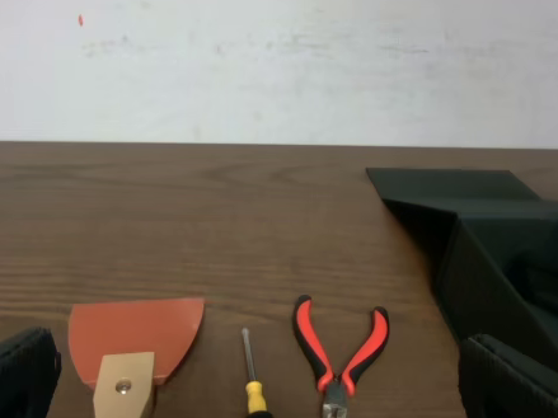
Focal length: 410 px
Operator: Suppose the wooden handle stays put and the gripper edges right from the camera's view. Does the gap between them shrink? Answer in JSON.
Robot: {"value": "no"}
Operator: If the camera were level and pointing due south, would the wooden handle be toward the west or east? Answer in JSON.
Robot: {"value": "east"}
